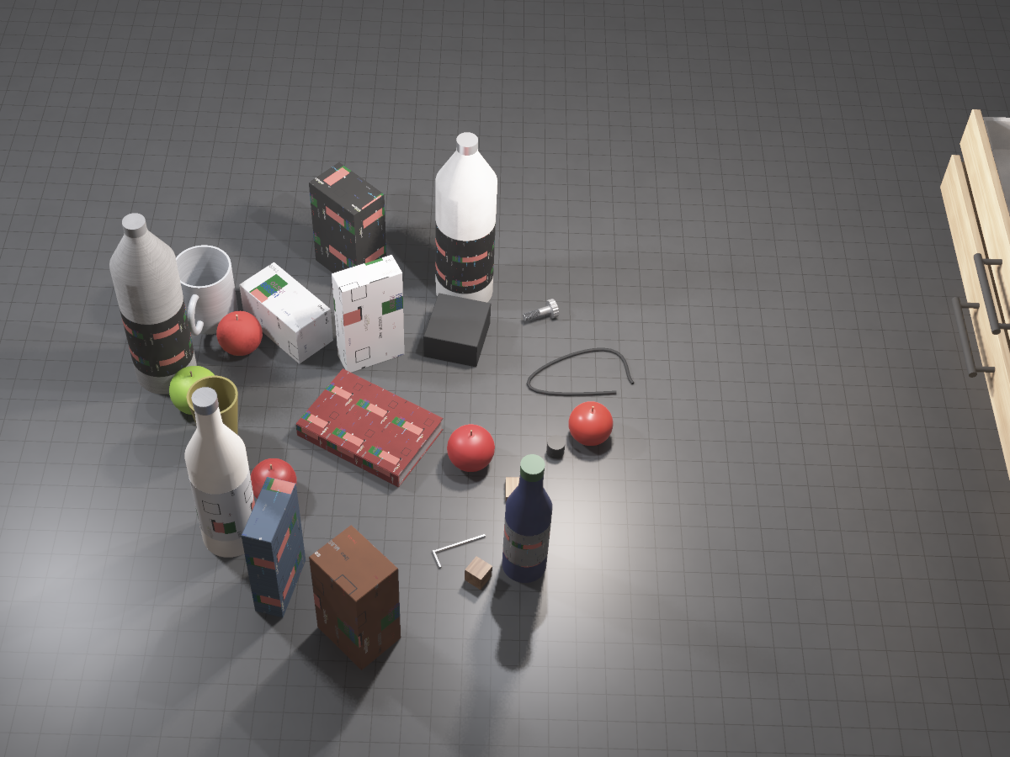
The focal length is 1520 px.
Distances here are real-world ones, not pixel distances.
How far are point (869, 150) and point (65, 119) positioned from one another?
1358 mm

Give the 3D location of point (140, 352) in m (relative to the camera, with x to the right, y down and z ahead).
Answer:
(-0.512, -0.037, 2.134)

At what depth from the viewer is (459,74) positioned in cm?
266.5

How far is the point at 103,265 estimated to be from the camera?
2355 millimetres

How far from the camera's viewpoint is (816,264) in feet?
7.904

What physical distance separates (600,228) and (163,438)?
30.36 inches

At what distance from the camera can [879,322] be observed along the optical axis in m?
2.337

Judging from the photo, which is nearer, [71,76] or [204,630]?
[204,630]

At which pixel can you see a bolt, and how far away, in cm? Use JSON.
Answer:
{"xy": [544, 310], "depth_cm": 230.3}

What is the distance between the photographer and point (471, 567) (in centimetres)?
200.8

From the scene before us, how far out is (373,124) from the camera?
2577 mm

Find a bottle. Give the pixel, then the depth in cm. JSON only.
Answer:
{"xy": [218, 478], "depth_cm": 189.2}

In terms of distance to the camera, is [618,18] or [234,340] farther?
[618,18]

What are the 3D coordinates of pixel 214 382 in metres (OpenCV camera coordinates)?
(-0.402, 0.005, 2.104)

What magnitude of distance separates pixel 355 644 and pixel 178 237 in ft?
2.677

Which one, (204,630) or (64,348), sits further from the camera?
(64,348)

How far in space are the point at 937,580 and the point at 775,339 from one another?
1.490 ft

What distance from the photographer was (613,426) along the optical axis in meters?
2.194

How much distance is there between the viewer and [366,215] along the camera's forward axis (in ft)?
7.324
